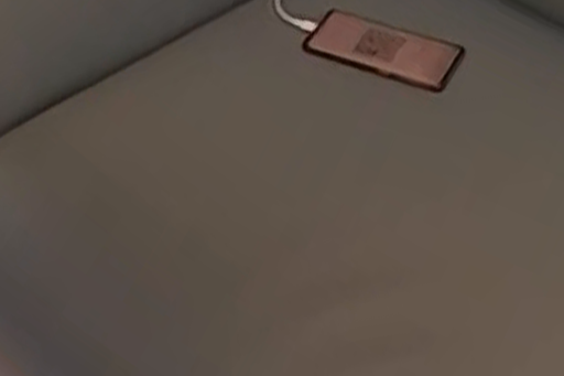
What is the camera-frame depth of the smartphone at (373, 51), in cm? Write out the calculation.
Edges: (314, 28), (455, 71)
Actual size parallel to the image plane ≈ 15.1 cm
Size in the image = √((455 - 314)² + (71 - 28)²) = 147 px
Focal length ≈ 850 px
Distance from the camera = focal length · actual size / size in the image = 850 · 15.1 / 147 = 87.3 cm
